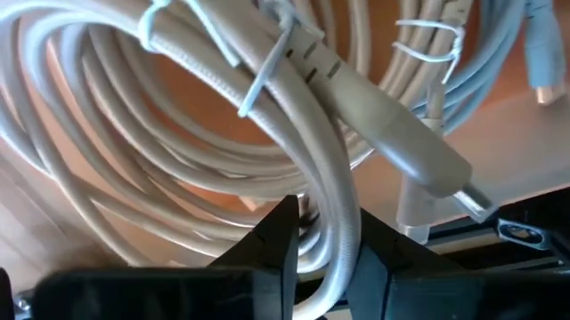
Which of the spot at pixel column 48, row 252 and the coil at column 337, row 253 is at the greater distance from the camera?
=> The spot at pixel column 48, row 252
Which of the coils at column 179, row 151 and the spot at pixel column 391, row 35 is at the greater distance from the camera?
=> The spot at pixel column 391, row 35
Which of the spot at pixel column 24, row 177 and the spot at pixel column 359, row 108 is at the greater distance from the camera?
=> The spot at pixel column 24, row 177
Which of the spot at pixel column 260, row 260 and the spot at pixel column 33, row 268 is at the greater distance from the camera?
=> The spot at pixel column 33, row 268
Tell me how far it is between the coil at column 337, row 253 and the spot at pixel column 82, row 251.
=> 0.247 m
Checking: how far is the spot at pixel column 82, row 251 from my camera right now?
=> 0.237 m
